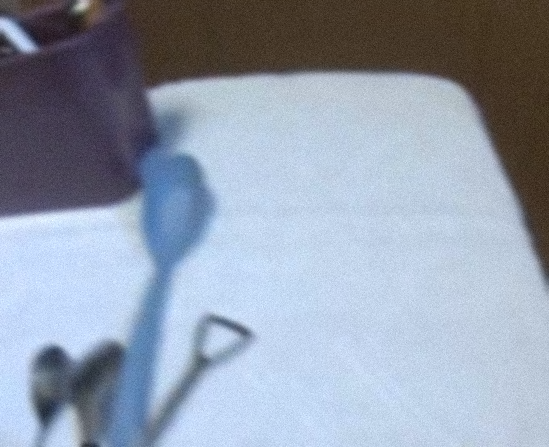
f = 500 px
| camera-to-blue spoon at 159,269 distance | 0.236 metres. |
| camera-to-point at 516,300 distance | 0.208 metres. |
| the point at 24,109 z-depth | 0.230 metres. |
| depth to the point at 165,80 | 0.912 metres. |
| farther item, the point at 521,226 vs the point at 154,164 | The point at 154,164. |
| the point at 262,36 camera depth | 0.751 metres. |
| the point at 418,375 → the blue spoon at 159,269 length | 0.130 metres. |
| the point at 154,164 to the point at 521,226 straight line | 0.211 metres. |
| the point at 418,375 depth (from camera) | 0.185 metres. |
